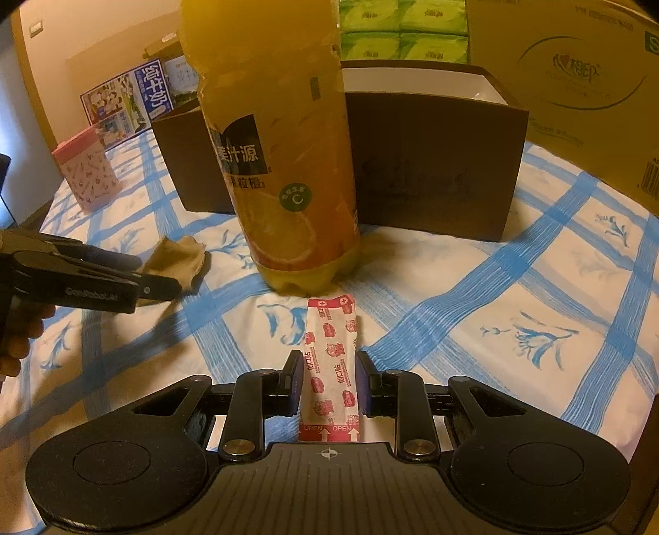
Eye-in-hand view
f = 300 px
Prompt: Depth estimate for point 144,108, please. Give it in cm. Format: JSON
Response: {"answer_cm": 71.5}

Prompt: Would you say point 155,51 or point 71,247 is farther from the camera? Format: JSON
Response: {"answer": "point 155,51"}

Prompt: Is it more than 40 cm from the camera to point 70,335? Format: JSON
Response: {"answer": false}

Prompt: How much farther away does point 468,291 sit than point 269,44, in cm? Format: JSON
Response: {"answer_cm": 9.3}

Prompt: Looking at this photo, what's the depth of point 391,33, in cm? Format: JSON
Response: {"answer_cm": 42.5}

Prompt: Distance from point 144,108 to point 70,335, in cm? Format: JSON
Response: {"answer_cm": 84.2}

